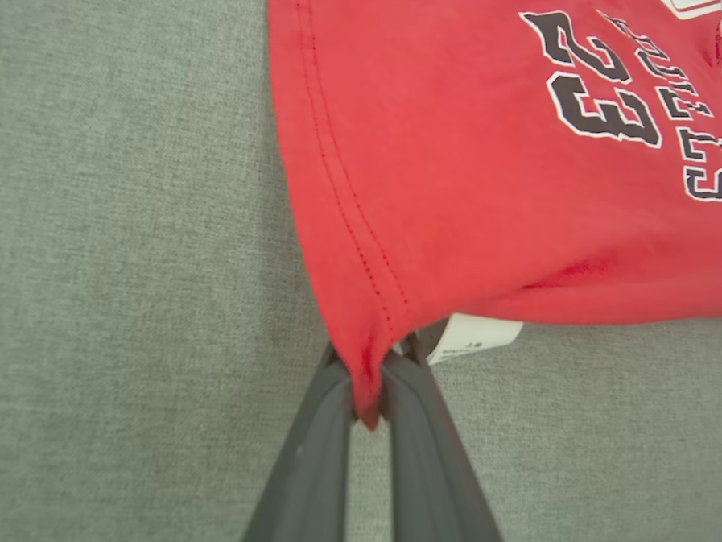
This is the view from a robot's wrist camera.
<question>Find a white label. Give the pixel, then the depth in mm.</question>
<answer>476,337, 127 mm</answer>
